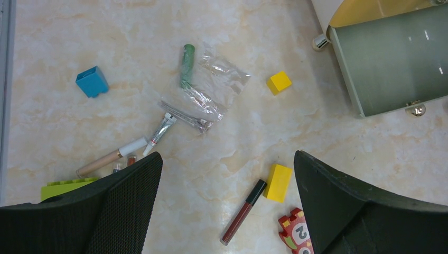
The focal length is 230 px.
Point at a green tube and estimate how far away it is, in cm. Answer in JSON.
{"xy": [188, 47], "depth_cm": 35.3}
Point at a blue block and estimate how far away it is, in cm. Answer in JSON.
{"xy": [91, 80], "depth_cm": 32.3}
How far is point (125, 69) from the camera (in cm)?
35.7
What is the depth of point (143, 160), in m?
0.12
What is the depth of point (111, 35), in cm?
36.5
